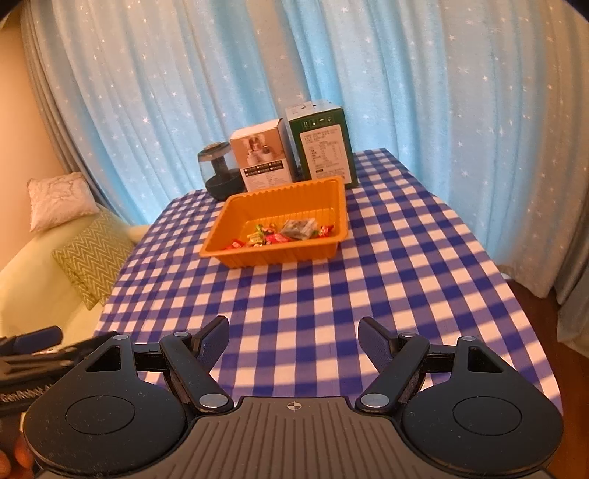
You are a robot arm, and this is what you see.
**Measure the straight-line distance from the surface at [148, 147] to the surface at [284, 200]. Roughly is fine.**
885 mm

**Note to self: check how much farther the surface at [78, 188] is from the camera than the surface at [374, 34]. Roughly is fine.**
605 mm

**Which is the more distant of the surface at [148, 147] and the surface at [361, 282]?**
the surface at [148, 147]

**distance camera the surface at [370, 454]
Roughly is fine.**
40 mm

**How far off is the surface at [284, 200] from whoever took this picture? Roughly is fine.**
622 mm

**What depth does the camera see the surface at [348, 25] at? Roughly is fine.**
603 mm

